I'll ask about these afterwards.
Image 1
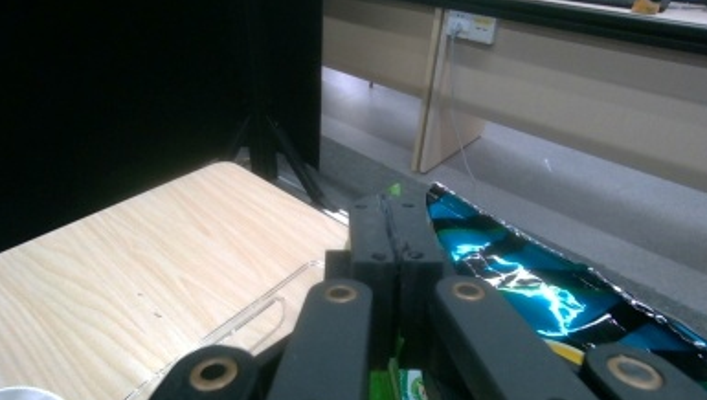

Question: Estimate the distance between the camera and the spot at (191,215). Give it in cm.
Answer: Around 44.5 cm

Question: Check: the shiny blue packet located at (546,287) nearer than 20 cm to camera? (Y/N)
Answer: Y

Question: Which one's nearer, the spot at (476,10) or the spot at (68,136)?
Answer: The spot at (476,10)

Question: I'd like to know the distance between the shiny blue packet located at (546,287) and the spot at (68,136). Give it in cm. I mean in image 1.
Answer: Around 125.8 cm

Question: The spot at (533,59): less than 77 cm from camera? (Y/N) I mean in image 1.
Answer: N

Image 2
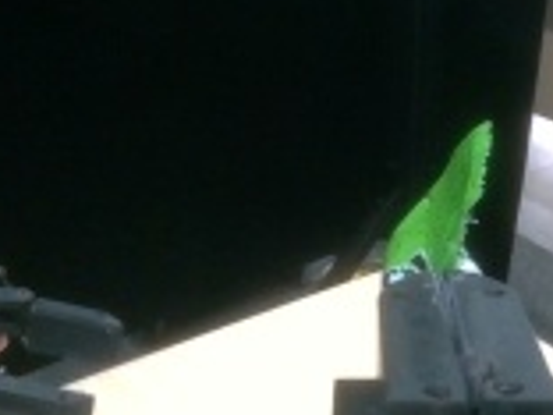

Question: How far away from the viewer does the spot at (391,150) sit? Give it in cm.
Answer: Around 160.9 cm

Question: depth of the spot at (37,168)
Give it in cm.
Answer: Around 132.9 cm

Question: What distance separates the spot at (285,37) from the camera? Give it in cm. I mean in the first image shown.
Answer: Around 122.4 cm

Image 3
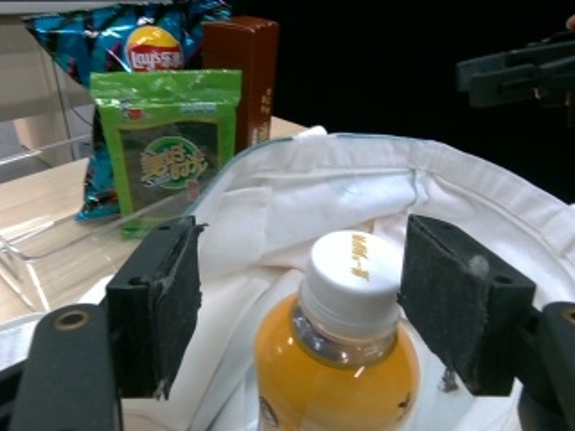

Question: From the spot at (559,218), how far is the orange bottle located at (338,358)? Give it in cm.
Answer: Around 22.3 cm

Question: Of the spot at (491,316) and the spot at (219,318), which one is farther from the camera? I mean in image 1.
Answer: The spot at (219,318)

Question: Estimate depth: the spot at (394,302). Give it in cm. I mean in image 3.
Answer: Around 12.2 cm

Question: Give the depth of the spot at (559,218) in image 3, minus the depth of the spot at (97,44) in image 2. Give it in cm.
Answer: -105.0 cm

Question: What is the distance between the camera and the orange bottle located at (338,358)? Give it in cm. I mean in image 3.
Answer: Around 12.4 cm

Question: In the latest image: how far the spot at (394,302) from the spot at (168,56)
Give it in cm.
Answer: Around 31.2 cm

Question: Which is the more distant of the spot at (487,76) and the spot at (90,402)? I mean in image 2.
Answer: The spot at (487,76)

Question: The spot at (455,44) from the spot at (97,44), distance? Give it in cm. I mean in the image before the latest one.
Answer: Around 64.0 cm

